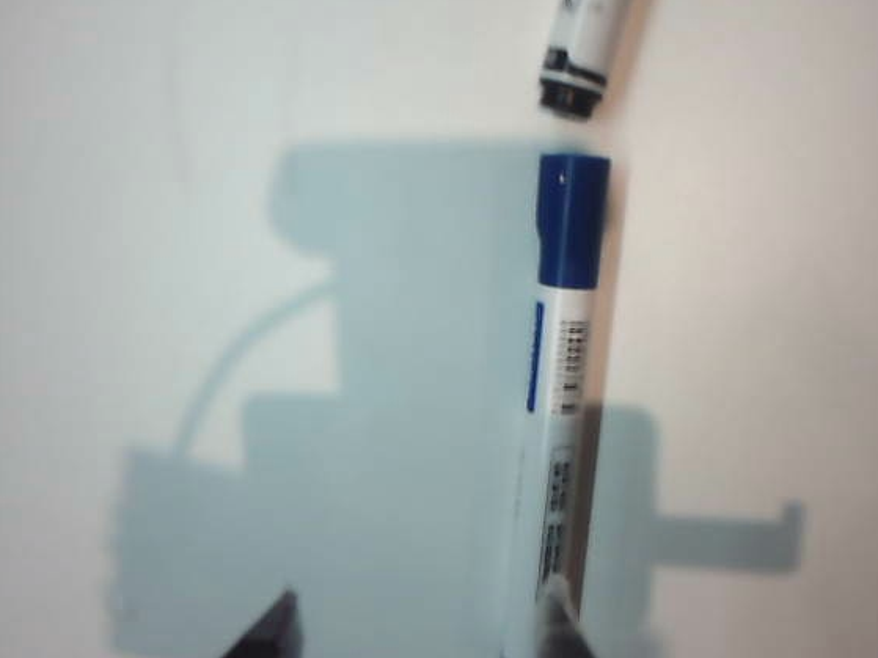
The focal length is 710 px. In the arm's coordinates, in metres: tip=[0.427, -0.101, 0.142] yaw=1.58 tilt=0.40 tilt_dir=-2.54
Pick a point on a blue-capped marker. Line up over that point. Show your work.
Blue-capped marker: at (574, 179)
Spot straight below the gripper: (534, 424)
Error right in the image ≈ 0.008 m
Error up in the image ≈ 0.061 m
Image right, in the arm's axes = (cos(yaw), sin(yaw)) = (cos(1.58), sin(1.58)) = (-0.009, 1.000)
Image up, in the arm's axes = (-sin(yaw), cos(yaw)) = (-1.000, -0.009)
Move = error right · image right + error up · image up = 0.008 · (-0.009, 1.000) + 0.061 · (-1.000, -0.009) = (-0.061, 0.007) m
Target = tip + move = (0.427, -0.101) + (-0.061, 0.007) = (0.366, -0.094) m
Distance to move = √((-0.061)² + 0.007²) = 0.061 m
Lined up to begin with (within 0.02 m)? 0.061 ≥ 0.02, so no
